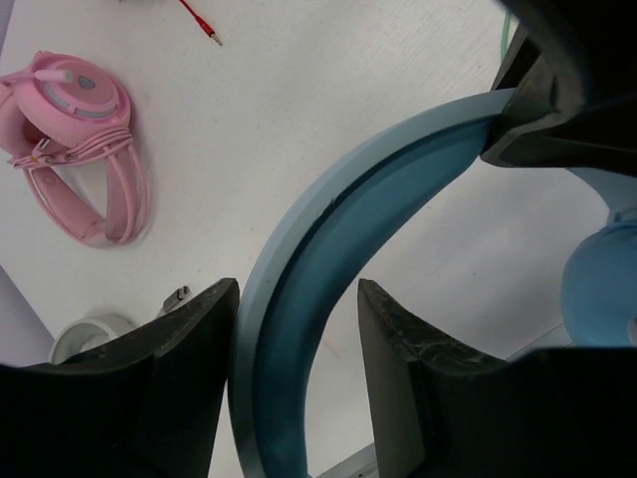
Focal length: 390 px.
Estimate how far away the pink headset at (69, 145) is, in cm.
41.6
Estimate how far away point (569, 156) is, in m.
0.10
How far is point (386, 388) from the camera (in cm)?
8.5
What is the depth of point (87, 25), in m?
0.46
